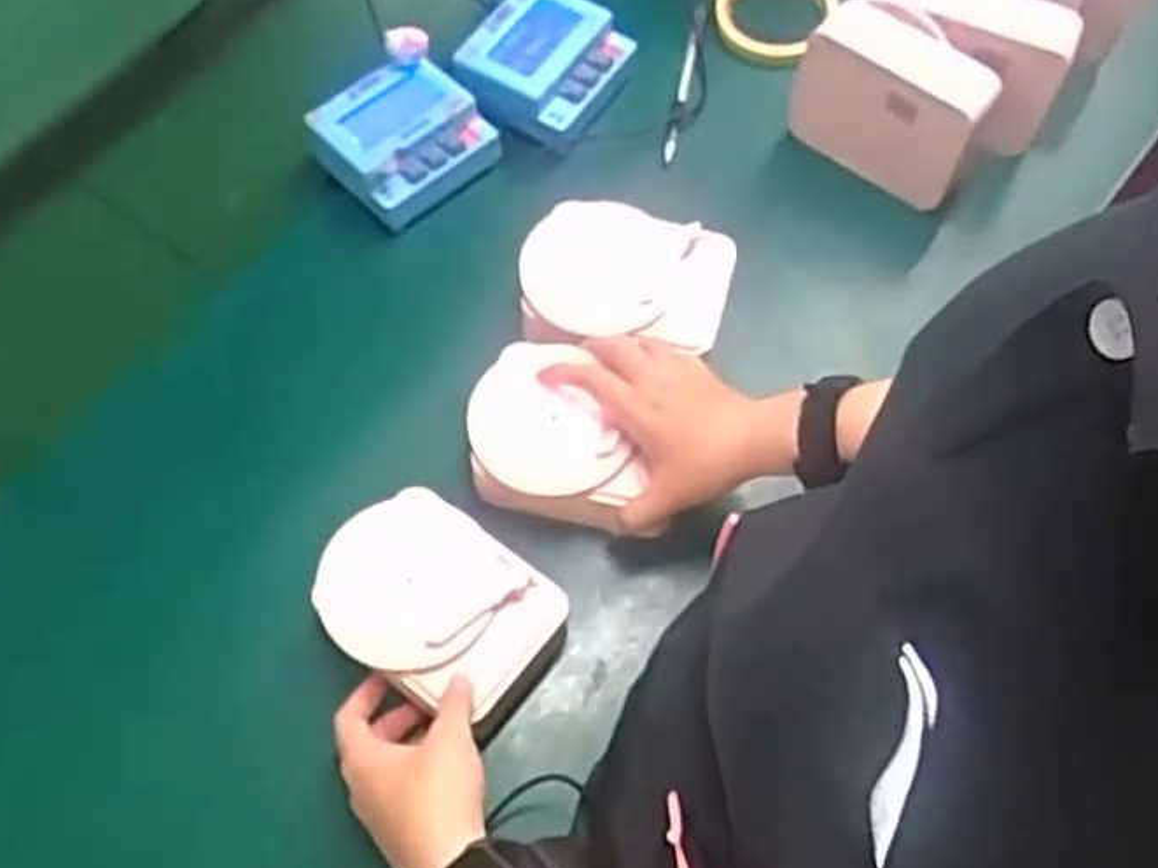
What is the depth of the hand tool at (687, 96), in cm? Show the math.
Edge pixels: (705, 7), (666, 169)
True span parallel to the image plane ≈ 12.6 cm
Span in pixels = √((705 - 666)² + (169 - 7)²) = 167 px
Focal length ≈ 1120 px
Distance from the camera = focal length × true span / span in pixels = 1120 × 12.6 / 167 = 84.5 cm
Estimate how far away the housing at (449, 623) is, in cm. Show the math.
Edge pixels: (336, 530), (535, 688)
True span parallel to the image plane ≈ 14.6 cm
Span in pixels = √((535 - 336)² + (688 - 530)²) = 254 px
Distance from the camera = focal length × true span / span in pixels = 1120 × 14.6 / 254 = 64.4 cm
